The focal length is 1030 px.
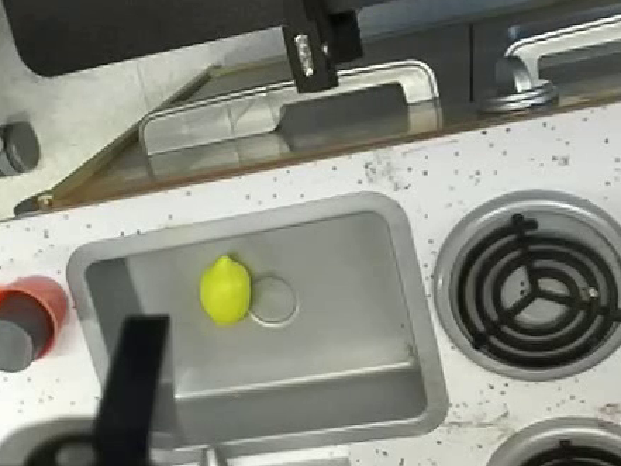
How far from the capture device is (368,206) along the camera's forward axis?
2.301 ft

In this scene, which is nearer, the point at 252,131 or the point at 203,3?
the point at 203,3

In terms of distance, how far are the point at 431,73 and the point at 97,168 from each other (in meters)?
0.277

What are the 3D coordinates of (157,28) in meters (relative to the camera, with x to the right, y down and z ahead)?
(-0.083, -0.111, 0.558)

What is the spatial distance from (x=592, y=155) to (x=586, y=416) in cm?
18.3

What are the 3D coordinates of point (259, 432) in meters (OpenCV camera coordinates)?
(-0.039, 0.152, 0.783)

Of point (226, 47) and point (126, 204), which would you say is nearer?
point (126, 204)

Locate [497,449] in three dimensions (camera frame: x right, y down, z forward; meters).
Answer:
(0.132, 0.153, 0.734)

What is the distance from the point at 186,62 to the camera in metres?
1.249

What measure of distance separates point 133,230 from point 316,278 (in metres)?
0.155

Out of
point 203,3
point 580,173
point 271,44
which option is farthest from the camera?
point 271,44

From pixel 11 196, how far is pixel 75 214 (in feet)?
2.182

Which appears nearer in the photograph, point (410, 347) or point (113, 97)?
point (410, 347)

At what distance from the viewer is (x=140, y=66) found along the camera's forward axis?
1.262m

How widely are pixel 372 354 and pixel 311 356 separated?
0.049 meters

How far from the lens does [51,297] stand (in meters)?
0.720

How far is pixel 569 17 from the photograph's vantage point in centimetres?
78.2

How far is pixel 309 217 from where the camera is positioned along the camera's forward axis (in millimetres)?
710

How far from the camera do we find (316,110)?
80.9cm

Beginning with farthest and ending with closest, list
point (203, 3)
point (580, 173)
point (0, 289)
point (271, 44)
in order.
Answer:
point (271, 44)
point (0, 289)
point (580, 173)
point (203, 3)

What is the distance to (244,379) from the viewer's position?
0.842m

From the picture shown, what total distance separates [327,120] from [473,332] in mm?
198

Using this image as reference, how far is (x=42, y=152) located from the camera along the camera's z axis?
4.329 ft
